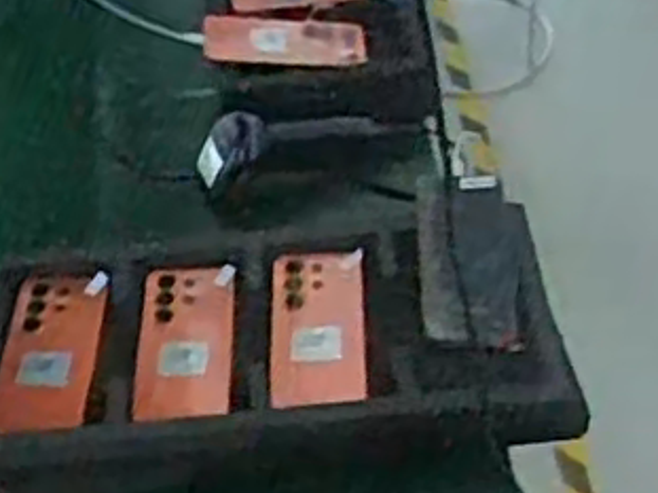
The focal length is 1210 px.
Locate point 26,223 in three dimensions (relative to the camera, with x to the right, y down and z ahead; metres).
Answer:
(-0.269, -0.021, 1.083)

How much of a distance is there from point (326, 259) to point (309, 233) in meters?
0.06

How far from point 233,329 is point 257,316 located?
2.3cm

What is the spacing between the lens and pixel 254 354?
101.1 cm

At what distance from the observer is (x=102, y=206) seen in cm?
112.5

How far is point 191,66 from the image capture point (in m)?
1.24

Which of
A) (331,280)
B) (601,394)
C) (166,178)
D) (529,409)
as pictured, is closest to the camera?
(529,409)

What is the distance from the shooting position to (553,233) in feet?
6.85

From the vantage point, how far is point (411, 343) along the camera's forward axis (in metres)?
0.97

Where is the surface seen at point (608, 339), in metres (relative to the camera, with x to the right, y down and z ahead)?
(0.430, 0.143, 1.869)

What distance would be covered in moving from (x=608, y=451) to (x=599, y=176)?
57.6 centimetres

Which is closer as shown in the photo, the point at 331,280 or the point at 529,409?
the point at 529,409

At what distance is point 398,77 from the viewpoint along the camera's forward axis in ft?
3.98

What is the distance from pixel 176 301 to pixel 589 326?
105.7 centimetres

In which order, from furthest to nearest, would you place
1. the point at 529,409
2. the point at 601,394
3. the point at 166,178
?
the point at 601,394
the point at 166,178
the point at 529,409

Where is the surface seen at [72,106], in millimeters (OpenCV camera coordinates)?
(-245, -133, 1170)

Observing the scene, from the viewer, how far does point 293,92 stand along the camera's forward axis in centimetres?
119.1

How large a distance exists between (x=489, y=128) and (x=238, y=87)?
3.149 feet

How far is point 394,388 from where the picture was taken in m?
0.94

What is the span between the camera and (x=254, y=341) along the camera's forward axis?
101.9 cm

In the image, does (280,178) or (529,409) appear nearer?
(529,409)

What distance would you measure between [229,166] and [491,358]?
346mm

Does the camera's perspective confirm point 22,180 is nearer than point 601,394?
Yes
